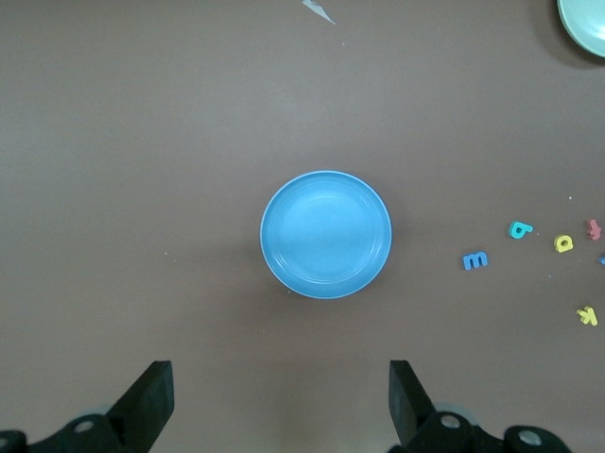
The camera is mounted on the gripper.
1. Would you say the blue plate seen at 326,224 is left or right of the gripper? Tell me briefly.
Hmm, right.
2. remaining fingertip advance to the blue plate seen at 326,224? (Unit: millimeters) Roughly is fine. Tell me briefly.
410 millimetres or so.
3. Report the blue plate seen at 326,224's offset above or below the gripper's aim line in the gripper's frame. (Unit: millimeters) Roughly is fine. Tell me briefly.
Shift 37 millimetres up to line up.
